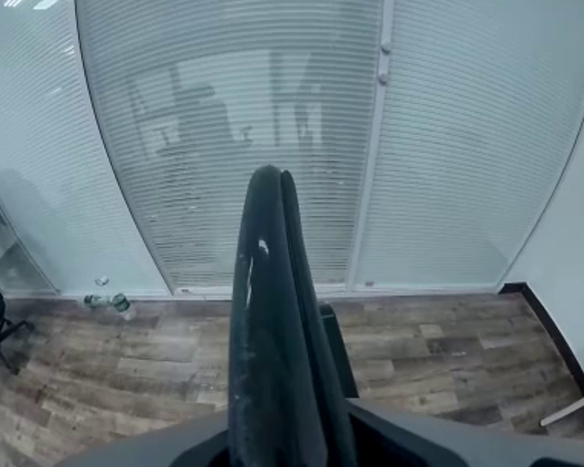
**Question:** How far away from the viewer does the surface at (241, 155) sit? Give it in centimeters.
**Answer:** 96.5 cm

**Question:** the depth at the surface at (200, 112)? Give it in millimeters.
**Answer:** 869 mm

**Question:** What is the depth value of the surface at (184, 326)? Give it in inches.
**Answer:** 49.0 in

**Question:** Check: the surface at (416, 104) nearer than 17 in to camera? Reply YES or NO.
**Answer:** NO

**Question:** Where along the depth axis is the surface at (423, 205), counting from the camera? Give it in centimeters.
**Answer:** 103.5 cm

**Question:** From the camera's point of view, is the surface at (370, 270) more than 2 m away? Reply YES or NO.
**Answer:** NO

